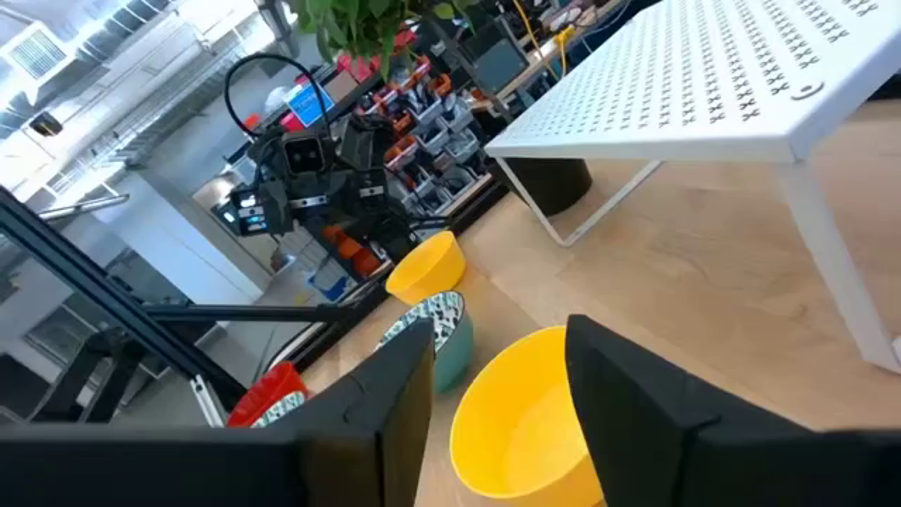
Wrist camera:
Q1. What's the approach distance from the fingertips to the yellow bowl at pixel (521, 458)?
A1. About 13.8 cm, forward only.

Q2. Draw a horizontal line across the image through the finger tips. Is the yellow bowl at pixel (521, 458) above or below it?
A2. The yellow bowl at pixel (521, 458) appears below the finger tips in the image.

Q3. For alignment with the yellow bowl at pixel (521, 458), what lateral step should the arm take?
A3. Something like 3.4 cm right.

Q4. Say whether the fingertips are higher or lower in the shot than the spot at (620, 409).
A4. In the shot, the fingertips appear higher than the spot at (620, 409).

